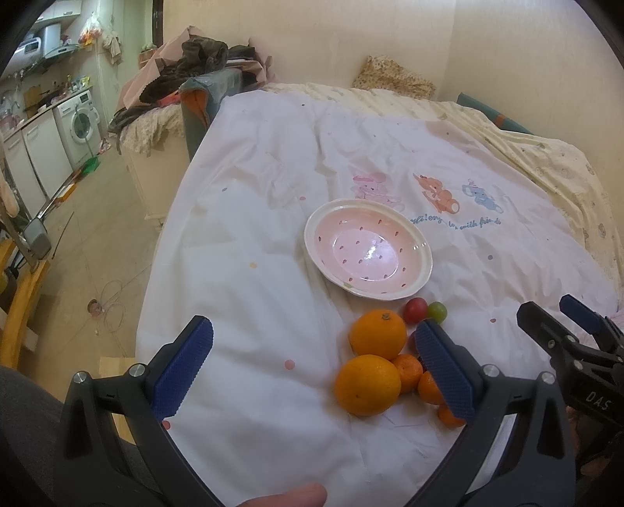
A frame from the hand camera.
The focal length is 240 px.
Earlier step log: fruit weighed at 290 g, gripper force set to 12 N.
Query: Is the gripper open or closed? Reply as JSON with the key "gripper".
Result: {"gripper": "open"}
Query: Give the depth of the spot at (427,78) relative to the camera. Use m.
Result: 1.356 metres
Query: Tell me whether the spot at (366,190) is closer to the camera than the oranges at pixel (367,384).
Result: no
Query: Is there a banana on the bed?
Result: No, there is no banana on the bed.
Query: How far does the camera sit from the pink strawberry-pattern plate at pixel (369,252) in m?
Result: 0.365 metres
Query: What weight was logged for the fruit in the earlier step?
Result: 290 g
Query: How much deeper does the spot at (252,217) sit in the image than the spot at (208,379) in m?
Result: 0.165 metres
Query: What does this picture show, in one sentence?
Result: A gripper with blue pads is held over a bed with a white sheet, on which a pink plate and several fruits are lying, with a cluttered room behind.
